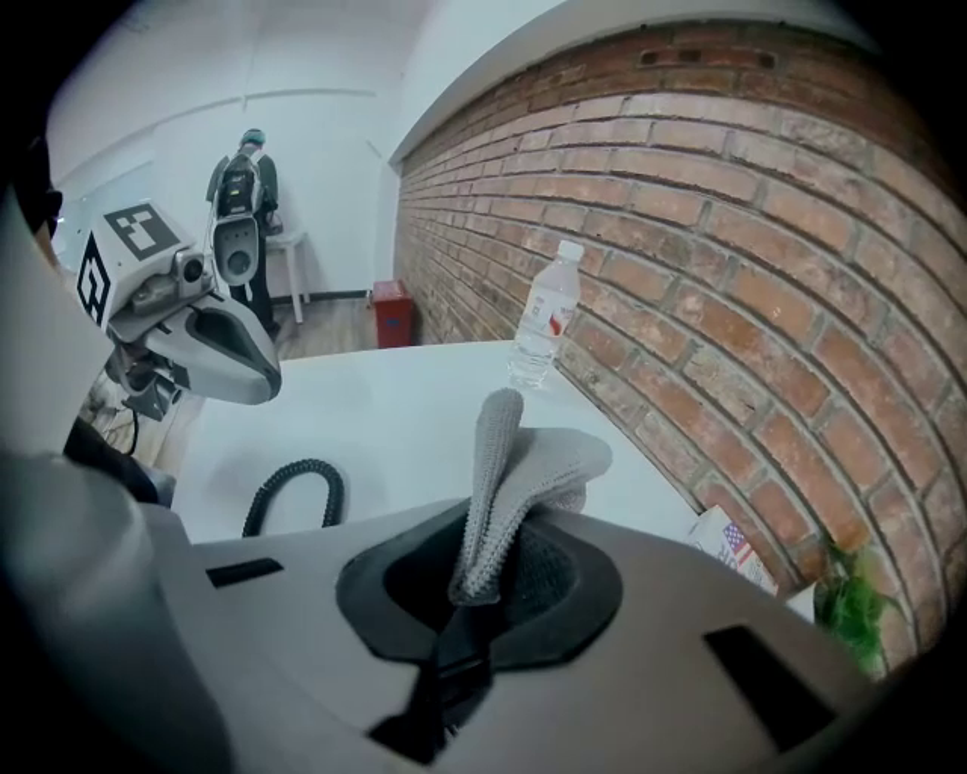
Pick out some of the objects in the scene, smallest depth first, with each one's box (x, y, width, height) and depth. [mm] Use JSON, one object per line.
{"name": "clear plastic water bottle", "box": [508, 240, 75, 149], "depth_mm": 276}
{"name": "red bin", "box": [372, 280, 40, 69], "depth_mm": 1167}

